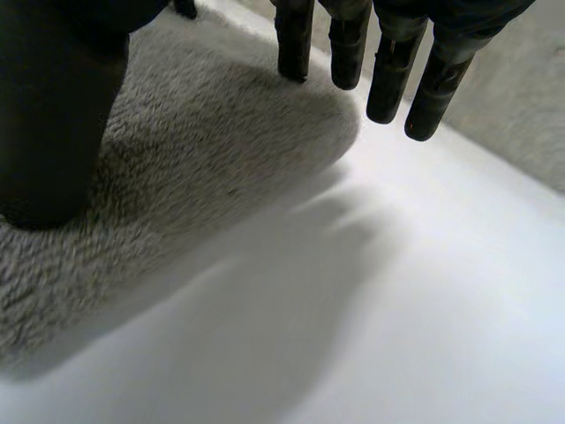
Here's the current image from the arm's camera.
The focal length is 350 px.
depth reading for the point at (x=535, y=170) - 0.502 meters
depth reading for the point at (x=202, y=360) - 0.219 meters
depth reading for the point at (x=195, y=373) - 0.214 meters
